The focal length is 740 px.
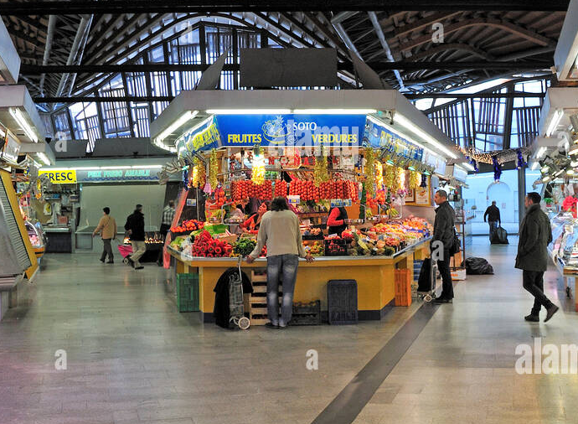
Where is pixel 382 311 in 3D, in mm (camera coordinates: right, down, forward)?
(1299, 1372, 10316)

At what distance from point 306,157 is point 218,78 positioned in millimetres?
2047

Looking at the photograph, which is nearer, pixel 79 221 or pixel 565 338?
pixel 565 338

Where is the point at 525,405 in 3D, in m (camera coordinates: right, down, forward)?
(1.77, 1.44, 5.54)

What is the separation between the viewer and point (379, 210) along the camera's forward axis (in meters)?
14.5

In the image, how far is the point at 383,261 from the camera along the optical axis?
32.5 feet

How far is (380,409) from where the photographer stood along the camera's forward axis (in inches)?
217

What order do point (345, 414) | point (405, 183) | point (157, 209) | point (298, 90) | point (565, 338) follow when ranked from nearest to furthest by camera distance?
point (345, 414) → point (565, 338) → point (298, 90) → point (405, 183) → point (157, 209)

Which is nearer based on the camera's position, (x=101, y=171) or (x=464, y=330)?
(x=464, y=330)

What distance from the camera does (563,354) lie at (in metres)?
7.39

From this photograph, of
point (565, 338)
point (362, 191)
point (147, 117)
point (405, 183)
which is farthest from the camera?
point (147, 117)

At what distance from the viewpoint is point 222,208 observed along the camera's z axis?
12.3 m

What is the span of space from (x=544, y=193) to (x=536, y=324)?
1878 cm

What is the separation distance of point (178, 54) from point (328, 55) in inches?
923

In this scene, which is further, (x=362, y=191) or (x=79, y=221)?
(x=79, y=221)

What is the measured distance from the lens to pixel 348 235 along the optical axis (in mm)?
10242

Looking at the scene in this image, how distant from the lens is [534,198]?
9.60 meters

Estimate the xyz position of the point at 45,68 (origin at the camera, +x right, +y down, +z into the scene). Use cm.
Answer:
(-725, -430, 2224)

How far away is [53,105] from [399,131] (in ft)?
88.4

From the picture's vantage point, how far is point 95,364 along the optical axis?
7311mm

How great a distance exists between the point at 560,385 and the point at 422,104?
32.6 metres

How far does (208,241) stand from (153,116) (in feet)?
89.2

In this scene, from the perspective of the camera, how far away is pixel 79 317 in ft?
34.7
